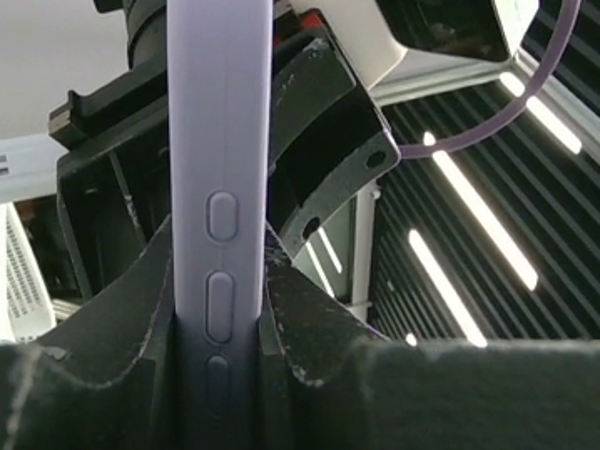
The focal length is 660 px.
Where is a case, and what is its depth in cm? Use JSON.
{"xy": [221, 72], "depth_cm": 7.8}
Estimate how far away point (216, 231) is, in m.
0.084
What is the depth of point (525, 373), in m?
0.033
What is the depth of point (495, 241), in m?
3.391
